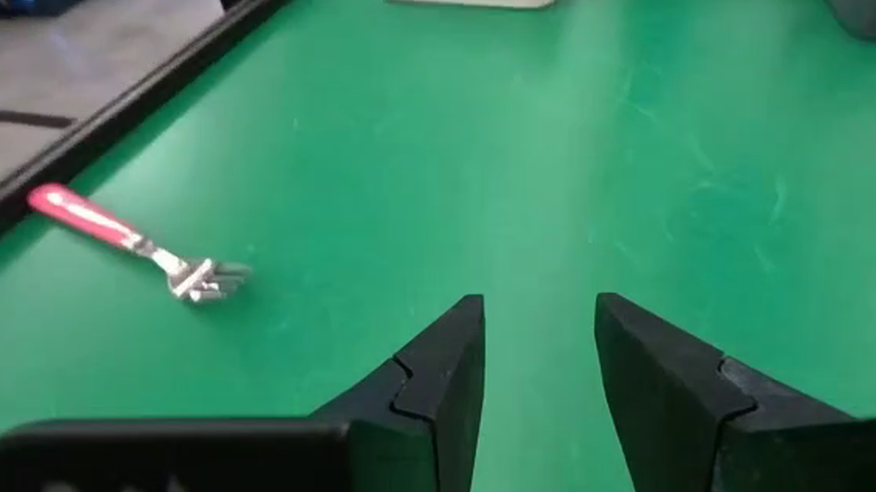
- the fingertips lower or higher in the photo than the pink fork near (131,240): lower
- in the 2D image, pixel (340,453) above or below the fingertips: below
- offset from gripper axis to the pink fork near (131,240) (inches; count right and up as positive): [-8, -2]
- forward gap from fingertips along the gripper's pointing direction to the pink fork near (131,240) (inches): 6
